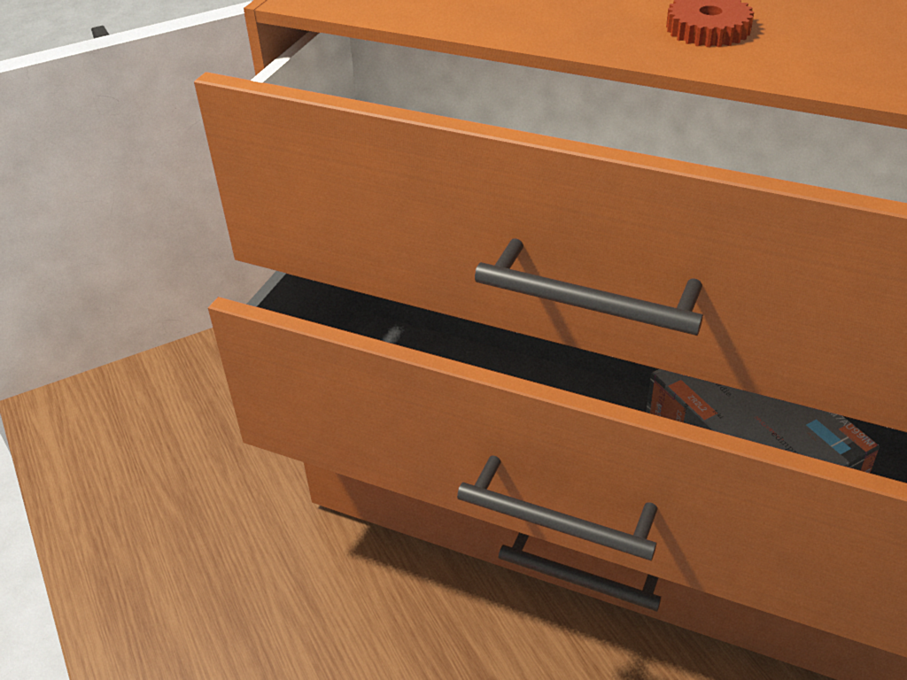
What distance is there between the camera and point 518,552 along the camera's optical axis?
2.397ft

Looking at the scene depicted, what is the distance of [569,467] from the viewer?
597 millimetres

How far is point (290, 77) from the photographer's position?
647 mm

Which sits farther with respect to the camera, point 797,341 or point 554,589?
point 554,589

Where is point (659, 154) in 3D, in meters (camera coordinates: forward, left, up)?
(0.664, -0.135, 0.122)

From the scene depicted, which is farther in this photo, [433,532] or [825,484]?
[433,532]

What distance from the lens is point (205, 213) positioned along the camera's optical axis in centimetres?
96.7

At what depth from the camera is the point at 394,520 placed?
2.710ft

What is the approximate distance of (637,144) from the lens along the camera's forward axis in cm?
66.6

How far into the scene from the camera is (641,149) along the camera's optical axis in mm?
667

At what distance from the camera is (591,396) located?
2.448ft

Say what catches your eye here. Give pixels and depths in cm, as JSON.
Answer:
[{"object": "gear", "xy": [709, 21], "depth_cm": 55.6}]

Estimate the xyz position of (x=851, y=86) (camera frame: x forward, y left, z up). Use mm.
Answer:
(518, -204, 130)

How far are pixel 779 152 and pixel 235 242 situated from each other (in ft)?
1.14

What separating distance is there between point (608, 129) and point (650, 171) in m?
0.19

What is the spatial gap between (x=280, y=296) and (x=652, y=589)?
1.084ft

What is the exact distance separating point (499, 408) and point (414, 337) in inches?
8.85

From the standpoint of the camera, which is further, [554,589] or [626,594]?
[554,589]
